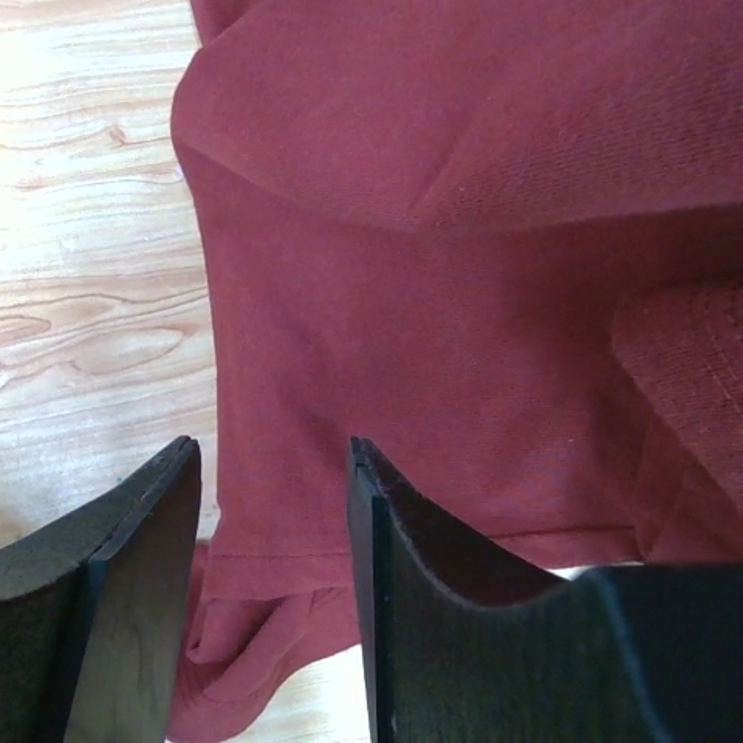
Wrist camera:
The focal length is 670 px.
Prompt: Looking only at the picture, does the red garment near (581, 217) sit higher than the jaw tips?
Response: Yes.

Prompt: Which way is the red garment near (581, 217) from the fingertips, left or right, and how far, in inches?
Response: Roughly 2.0 inches right for the red garment near (581, 217).

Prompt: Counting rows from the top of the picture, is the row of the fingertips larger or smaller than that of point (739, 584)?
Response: The row number is smaller for the fingertips.

